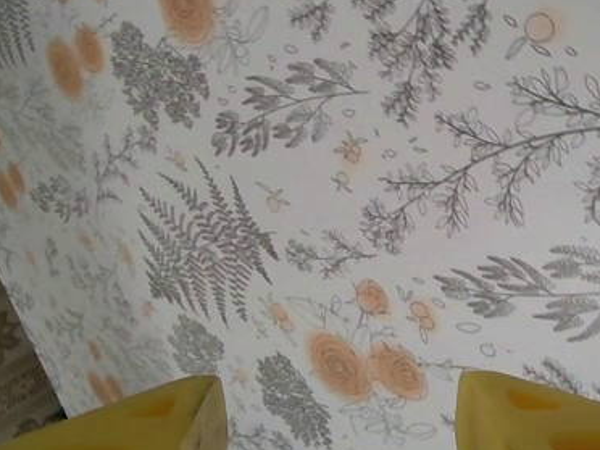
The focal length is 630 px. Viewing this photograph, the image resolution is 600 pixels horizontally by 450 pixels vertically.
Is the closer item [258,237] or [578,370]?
[578,370]

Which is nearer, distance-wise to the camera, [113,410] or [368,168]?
[113,410]

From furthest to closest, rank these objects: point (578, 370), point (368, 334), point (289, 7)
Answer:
point (368, 334)
point (289, 7)
point (578, 370)

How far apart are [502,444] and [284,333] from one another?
11.02 inches

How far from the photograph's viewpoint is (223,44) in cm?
28.2

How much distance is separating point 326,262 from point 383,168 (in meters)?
0.066

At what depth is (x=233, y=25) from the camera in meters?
0.272

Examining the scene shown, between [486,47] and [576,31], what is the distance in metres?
0.030

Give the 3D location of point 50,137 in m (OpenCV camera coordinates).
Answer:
(-0.179, -0.063, 0.458)

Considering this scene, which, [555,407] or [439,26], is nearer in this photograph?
[555,407]

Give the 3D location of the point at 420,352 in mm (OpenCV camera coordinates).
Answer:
(53, 55, 279)

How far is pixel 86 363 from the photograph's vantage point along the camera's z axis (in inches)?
24.00

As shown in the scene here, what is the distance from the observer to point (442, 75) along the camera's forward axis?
0.689ft

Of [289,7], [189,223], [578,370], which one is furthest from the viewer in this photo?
[189,223]

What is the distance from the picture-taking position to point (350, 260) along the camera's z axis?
0.935 ft

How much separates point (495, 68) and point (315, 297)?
0.515 ft

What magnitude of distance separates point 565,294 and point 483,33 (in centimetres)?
9.3

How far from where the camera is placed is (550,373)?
234 millimetres

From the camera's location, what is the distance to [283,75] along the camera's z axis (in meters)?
0.264

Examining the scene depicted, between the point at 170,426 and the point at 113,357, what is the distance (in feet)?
1.640

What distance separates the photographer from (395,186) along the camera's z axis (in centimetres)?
24.7

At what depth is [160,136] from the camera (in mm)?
353

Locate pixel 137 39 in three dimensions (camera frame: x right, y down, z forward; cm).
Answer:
(-8.6, -9.8, 32.9)
